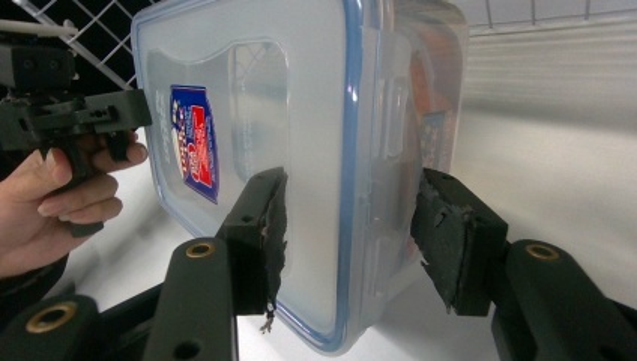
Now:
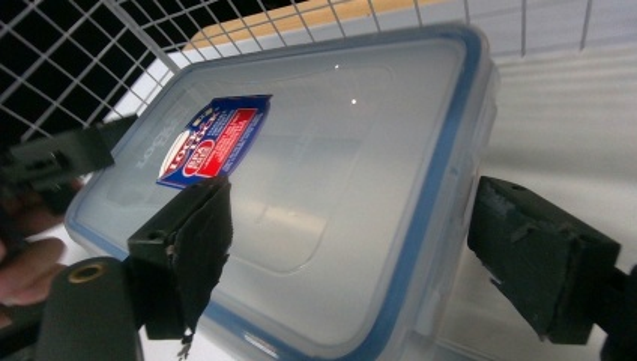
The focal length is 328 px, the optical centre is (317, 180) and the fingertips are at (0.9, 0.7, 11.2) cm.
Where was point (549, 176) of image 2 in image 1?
[558, 128]
